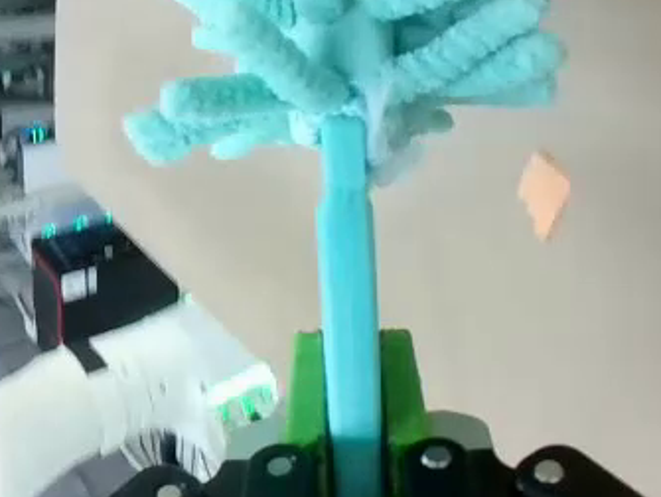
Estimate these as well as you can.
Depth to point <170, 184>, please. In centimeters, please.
The camera is 55.4 cm from point <170, 184>.
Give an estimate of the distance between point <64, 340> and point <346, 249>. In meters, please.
Looks like 2.015 m.
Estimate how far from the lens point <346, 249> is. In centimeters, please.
Approximately 12.4 cm.
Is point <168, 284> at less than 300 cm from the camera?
Yes.
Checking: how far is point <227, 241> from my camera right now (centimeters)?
51.1 cm from the camera.
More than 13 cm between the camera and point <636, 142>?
Yes.
